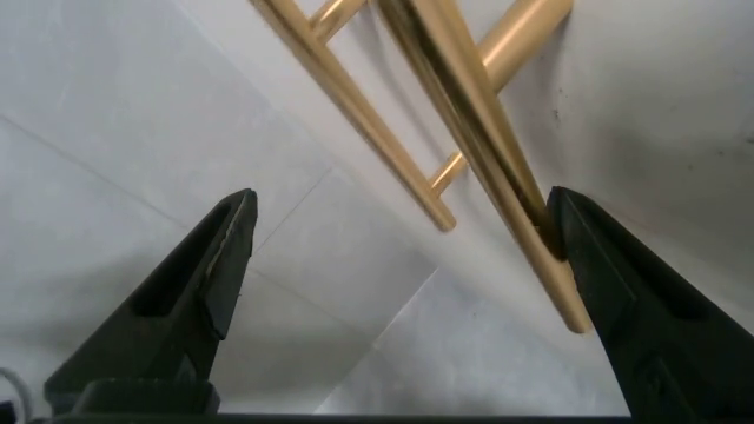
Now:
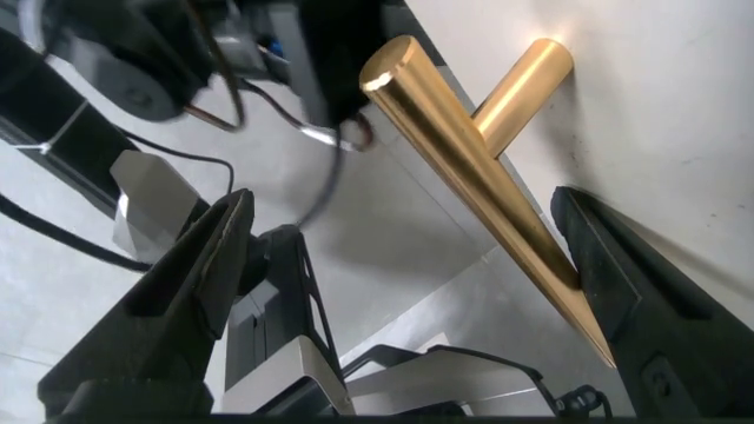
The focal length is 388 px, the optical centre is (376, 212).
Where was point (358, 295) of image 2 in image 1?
out of view
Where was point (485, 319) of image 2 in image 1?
[387, 414]
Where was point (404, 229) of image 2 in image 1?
[282, 345]
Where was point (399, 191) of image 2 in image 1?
[267, 310]
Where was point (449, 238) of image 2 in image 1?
[332, 341]
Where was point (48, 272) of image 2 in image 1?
out of view
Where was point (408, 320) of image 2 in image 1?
out of view
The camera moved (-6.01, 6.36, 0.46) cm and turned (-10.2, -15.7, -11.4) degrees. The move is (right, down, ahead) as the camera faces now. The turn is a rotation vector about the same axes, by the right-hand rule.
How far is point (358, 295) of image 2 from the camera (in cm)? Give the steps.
Same point in image 1: out of view, so can't triangulate
Estimated depth ≈ 94.3 cm
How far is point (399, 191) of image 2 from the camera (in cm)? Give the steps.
Same point in image 1: (267, 310)
Lens distortion: small
Without the rotation = (267, 310) rotated by (10.2, 15.7, 11.4) degrees = (368, 225)
Shift in y = 225 - 191 = 34 px
Pixels from centre = 225 - 212 = 13 px
Depth = (focal length * move down - pixels from centre * move ahead) / shift = (388 * 6.36 - 13 * 0.46) / 34 = (2467.68 - 5.98) / 34 = 2461.7 / 34 = 72.4 cm
